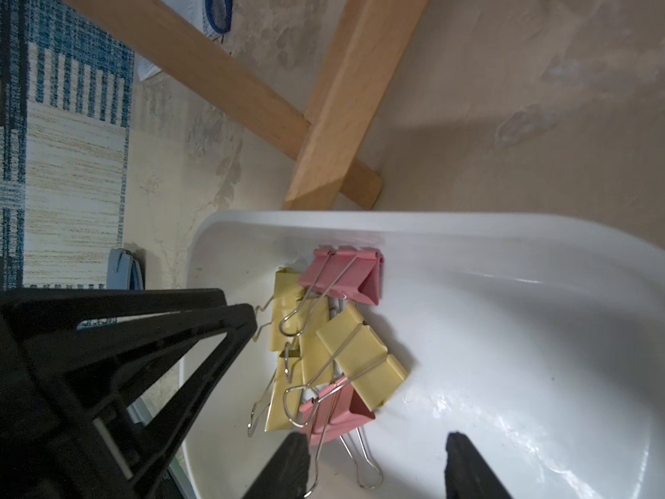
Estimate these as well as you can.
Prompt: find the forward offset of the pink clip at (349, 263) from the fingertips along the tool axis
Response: Approximately 0.100 meters.

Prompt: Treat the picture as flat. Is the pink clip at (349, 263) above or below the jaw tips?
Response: Above.

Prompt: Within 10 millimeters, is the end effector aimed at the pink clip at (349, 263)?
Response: No.

